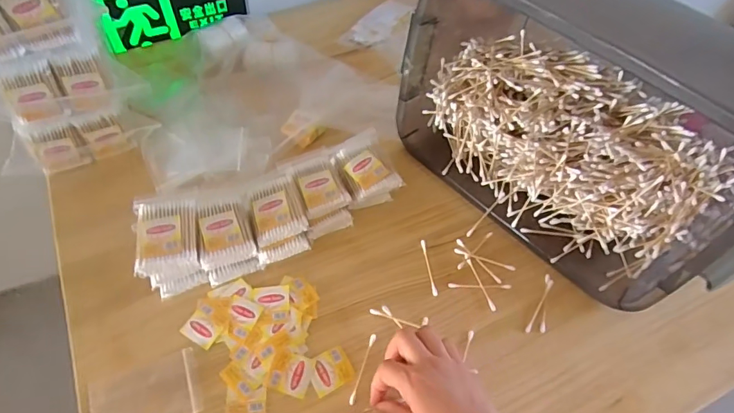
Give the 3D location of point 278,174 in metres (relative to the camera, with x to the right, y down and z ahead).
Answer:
(-0.105, -0.038, 0.555)

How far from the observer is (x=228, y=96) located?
2.179ft

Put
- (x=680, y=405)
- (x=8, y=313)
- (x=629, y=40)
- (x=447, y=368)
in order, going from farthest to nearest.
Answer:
1. (x=8, y=313)
2. (x=629, y=40)
3. (x=680, y=405)
4. (x=447, y=368)

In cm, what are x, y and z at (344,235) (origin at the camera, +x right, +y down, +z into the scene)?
(-2.7, 3.6, 56.8)

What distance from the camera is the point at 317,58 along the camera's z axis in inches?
27.22

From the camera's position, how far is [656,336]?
0.51 meters

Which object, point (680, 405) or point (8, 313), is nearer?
point (680, 405)

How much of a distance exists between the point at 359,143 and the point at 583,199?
10.59 inches

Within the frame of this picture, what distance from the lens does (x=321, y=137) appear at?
0.64 m

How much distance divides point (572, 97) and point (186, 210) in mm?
450

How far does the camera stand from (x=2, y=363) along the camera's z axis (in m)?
1.03

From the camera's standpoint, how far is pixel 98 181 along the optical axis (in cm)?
59.2

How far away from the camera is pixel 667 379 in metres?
0.48

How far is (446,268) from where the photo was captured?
0.54 m

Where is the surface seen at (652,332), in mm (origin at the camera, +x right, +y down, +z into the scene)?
(312, 138, 509)

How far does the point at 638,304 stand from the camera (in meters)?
0.48

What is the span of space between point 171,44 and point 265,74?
0.19 meters

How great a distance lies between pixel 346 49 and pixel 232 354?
1.626 ft

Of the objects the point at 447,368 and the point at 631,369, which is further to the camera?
the point at 631,369

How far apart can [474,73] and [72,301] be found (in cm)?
53.0

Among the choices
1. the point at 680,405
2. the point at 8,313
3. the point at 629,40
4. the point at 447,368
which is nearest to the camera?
the point at 447,368

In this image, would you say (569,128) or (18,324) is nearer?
(569,128)

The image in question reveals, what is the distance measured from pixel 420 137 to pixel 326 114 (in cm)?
13.5
